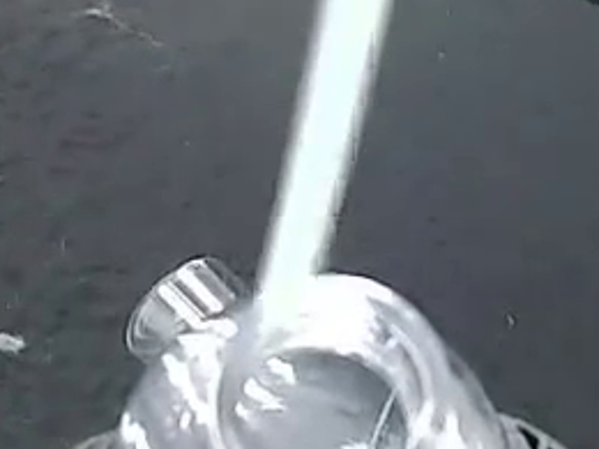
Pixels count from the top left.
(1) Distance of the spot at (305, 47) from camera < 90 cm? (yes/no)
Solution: yes
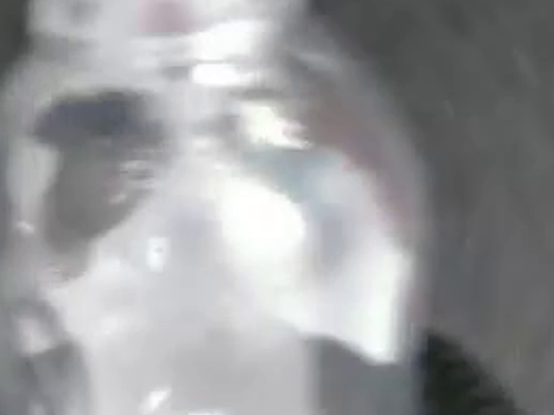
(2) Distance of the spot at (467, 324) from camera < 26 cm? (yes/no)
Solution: yes
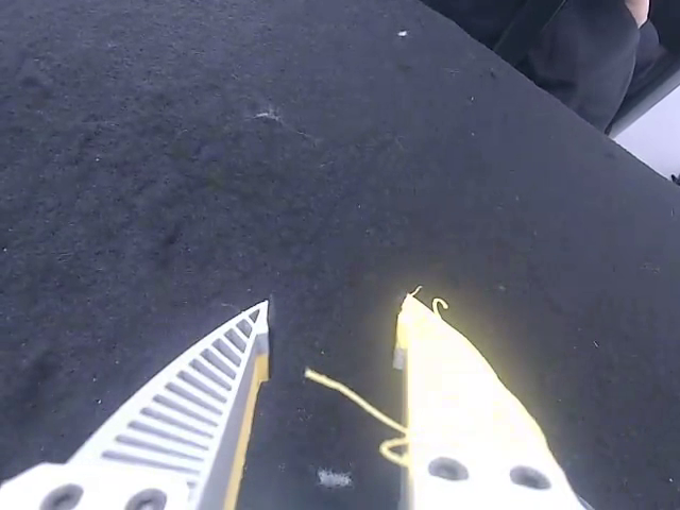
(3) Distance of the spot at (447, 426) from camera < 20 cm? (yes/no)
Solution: yes
